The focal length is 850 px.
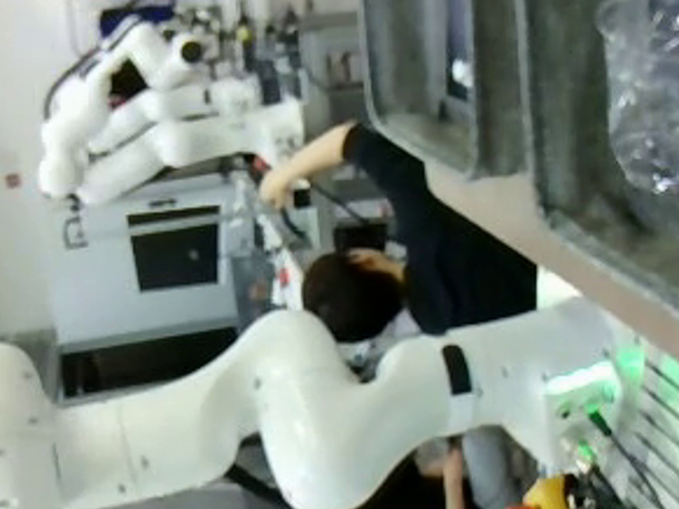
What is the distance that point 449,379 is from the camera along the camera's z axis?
2.886ft

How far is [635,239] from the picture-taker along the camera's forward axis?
0.551 m

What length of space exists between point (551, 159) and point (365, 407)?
0.363m

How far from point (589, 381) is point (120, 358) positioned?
4.737 meters

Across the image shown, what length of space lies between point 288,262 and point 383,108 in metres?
1.581

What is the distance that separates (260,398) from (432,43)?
41.6 cm

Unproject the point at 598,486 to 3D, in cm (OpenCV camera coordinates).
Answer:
(29.8, 26.0, 92.0)

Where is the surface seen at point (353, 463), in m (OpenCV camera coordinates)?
(0.014, 0.203, 0.817)

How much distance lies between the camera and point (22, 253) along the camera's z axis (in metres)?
5.549

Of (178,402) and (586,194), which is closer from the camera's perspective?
(586,194)

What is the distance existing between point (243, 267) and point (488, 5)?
2476 mm

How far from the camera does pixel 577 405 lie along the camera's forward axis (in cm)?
89.3

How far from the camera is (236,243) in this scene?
3.075 m

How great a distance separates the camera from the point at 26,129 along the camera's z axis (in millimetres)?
5378

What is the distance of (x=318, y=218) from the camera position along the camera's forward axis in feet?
8.259

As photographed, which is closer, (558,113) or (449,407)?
(558,113)

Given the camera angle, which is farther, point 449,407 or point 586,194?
point 449,407

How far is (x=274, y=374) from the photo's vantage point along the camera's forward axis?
2.791 feet

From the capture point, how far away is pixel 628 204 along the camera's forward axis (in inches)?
22.78

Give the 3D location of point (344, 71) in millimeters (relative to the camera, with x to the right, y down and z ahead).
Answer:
(15, -506, 2322)

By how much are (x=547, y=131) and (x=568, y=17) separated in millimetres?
79
